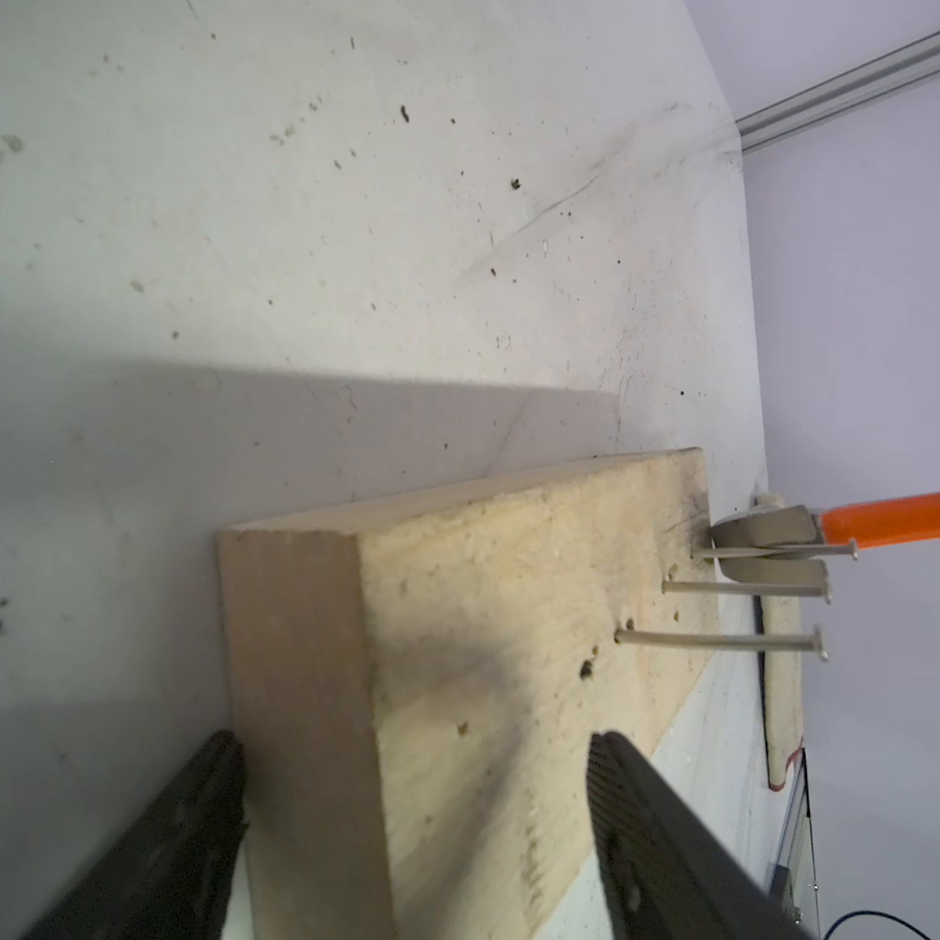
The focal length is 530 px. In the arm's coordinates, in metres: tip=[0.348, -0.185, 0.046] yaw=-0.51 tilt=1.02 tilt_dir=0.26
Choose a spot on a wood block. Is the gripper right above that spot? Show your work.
Wood block: pixel (498, 620)
Going straight down, the gripper lands at: (425, 762)
Gap right in the image ≈ 0.008 m
Gap up in the image ≈ 0.024 m
Image right, in the arm's axes = (cos(yaw), sin(yaw)) = (cos(-0.51), sin(-0.51)) = (0.873, -0.488)
Image up, in the arm's axes = (-sin(yaw), cos(yaw)) = (0.488, 0.873)
Move = gap right · image right + gap up · image up = 0.008 · (0.873, -0.488) + 0.024 · (0.488, 0.873) = (0.019, 0.017) m
Target = tip + move = (0.348, -0.185) + (0.019, 0.017) = (0.367, -0.168) m
Length of the move = √(0.019² + 0.017²) = 0.025 m
Lined up (within 0.02 m)? 0.025 ≥ 0.02, so no
